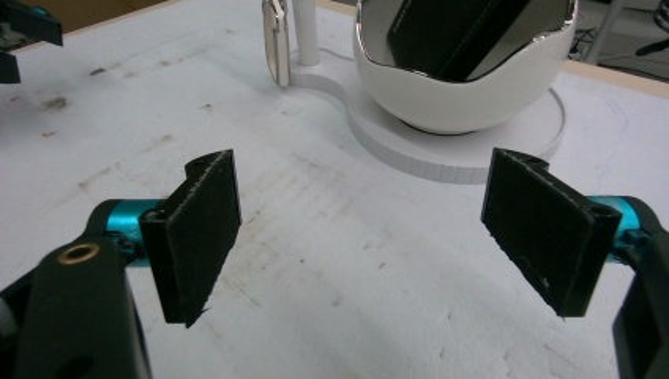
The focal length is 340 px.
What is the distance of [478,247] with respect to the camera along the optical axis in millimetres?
194

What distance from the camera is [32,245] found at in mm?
209

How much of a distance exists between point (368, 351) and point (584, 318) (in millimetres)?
106

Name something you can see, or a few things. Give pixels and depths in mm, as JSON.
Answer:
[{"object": "bowl", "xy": [461, 95], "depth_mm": 190}]

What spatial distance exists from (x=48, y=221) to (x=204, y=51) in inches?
10.01

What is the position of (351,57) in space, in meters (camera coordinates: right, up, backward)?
(0.018, 0.139, -0.361)

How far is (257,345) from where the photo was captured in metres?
0.160

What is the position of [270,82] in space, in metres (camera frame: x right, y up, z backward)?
(-0.062, 0.104, -0.335)

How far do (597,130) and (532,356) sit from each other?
0.648 ft

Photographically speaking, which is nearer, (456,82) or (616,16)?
(456,82)

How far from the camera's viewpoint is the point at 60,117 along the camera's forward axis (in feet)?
1.027

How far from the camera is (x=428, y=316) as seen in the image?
165 millimetres

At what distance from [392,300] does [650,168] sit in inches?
8.20

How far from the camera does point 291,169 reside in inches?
9.65

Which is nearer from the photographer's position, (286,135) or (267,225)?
(267,225)

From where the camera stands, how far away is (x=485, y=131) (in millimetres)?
246

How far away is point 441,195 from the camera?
0.223m

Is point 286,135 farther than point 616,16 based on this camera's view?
No
